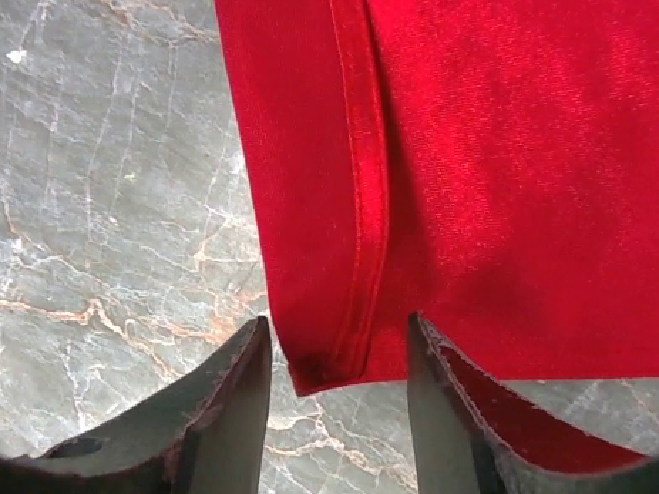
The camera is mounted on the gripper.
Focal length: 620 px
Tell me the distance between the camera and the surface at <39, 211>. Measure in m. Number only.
0.197
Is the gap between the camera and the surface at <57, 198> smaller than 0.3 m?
Yes
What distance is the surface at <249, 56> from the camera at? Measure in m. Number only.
0.161
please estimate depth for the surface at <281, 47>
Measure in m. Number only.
0.158
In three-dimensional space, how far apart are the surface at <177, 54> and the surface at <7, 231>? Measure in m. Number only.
0.084
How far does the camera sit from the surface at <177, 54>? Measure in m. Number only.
0.172
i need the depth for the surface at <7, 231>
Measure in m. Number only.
0.202
